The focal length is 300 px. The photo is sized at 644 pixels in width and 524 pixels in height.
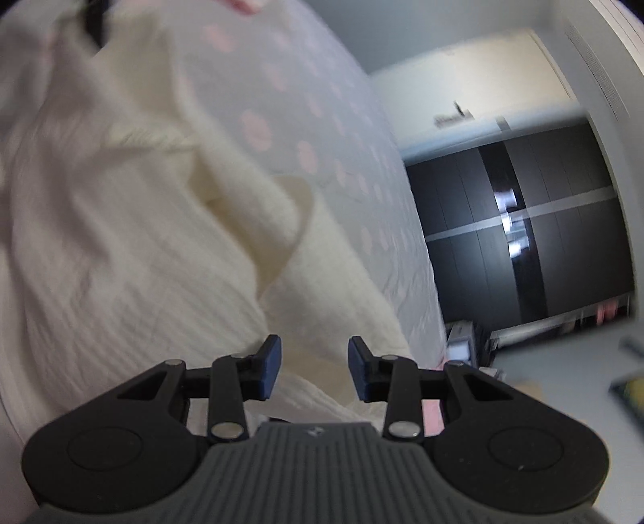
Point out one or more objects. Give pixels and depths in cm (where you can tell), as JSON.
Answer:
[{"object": "cream garment", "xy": [120, 242]}, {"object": "dark wardrobe", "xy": [523, 242], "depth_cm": 201.6}]

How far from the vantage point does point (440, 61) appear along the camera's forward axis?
2.117m

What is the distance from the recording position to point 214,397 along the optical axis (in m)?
0.069

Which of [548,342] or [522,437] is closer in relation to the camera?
[522,437]

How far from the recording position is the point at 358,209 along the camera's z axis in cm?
73.8

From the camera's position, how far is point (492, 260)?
215.6cm

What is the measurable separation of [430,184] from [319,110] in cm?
197.8

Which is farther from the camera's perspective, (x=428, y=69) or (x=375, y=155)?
(x=428, y=69)

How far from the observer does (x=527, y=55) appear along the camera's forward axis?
168.0 centimetres

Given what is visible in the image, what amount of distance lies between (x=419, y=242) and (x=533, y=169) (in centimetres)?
154.1

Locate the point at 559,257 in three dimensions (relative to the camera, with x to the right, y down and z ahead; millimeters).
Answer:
(1925, -115, 1853)

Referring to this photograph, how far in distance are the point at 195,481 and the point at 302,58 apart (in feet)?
2.889

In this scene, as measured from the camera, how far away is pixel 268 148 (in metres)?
0.441

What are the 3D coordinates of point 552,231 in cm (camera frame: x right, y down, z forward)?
(186.4, -32.8, 187.6)

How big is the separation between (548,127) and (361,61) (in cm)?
176.5

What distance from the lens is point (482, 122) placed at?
80.04 inches

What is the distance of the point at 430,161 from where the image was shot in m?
2.358
